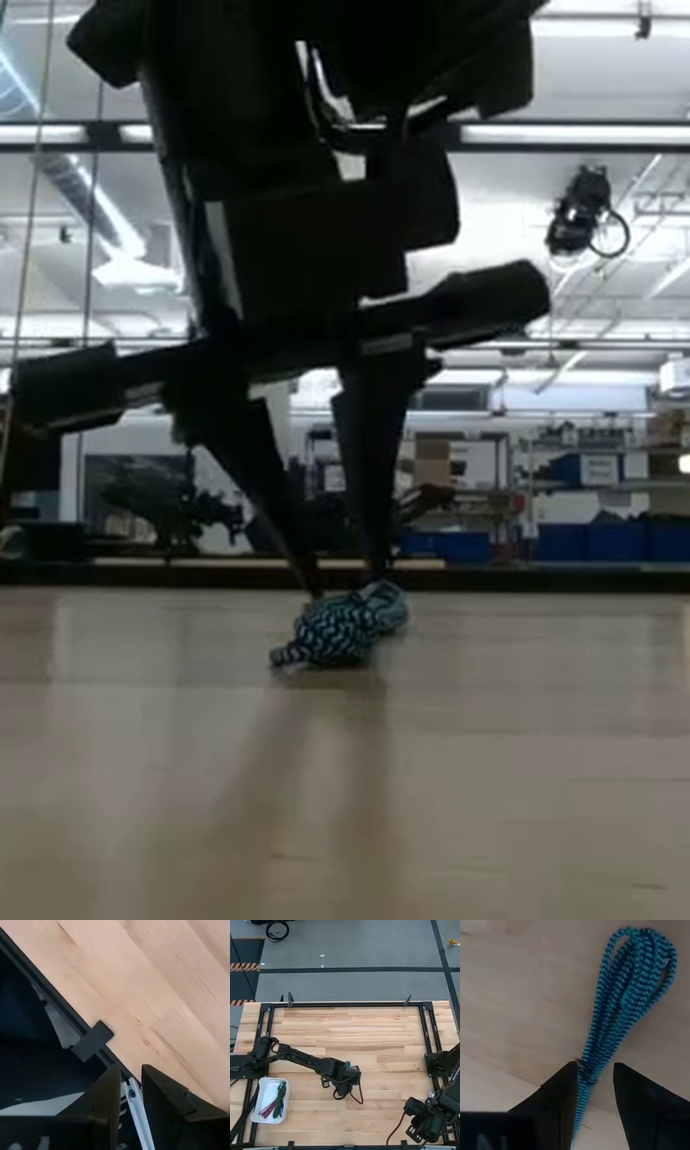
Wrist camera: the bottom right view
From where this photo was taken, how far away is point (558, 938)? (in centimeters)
10.5 centimeters.
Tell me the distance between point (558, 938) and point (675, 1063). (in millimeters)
91 millimeters.
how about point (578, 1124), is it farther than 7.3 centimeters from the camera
Yes.
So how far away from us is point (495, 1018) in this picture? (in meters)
0.135 meters.
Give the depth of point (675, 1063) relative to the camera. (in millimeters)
111 millimeters.
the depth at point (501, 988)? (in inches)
4.9 inches.
